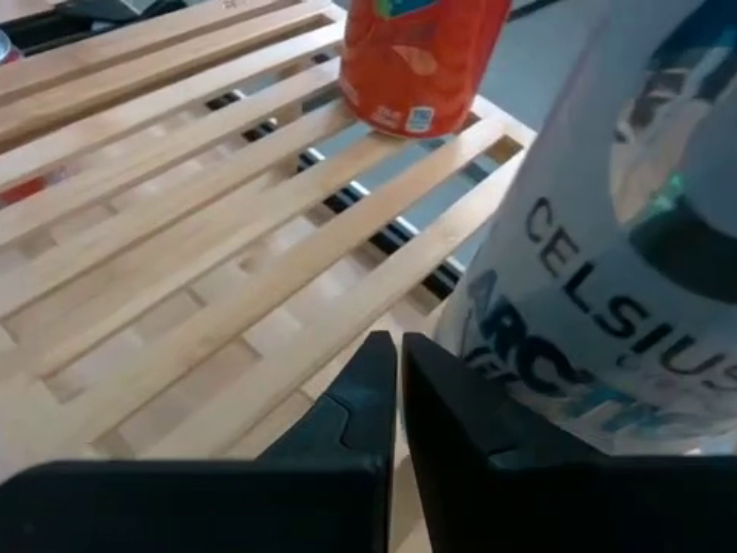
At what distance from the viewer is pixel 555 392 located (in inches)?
3.91

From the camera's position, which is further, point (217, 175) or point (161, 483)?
point (217, 175)

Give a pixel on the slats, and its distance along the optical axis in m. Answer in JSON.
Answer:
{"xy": [165, 277], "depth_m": 0.174}

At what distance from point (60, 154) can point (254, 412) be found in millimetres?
136

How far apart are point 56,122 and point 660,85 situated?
235mm

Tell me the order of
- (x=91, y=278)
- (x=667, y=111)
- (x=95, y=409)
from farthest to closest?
(x=91, y=278)
(x=95, y=409)
(x=667, y=111)

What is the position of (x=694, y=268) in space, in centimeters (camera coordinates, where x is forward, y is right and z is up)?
(7.0, 4.6, 0.1)

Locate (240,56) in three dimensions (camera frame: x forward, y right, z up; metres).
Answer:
(0.268, -0.070, 0.120)

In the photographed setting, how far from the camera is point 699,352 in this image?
79mm

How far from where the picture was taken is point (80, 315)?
0.527ft

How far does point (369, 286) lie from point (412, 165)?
0.07m

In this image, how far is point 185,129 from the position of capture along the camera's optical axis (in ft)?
0.71

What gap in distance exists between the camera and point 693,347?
78 mm

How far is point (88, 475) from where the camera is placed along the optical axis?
0.03 meters

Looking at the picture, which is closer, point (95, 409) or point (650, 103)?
point (650, 103)

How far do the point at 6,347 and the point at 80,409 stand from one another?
1.28 inches

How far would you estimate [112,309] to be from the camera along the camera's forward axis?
16.4 centimetres

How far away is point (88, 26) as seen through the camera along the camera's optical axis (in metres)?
0.50
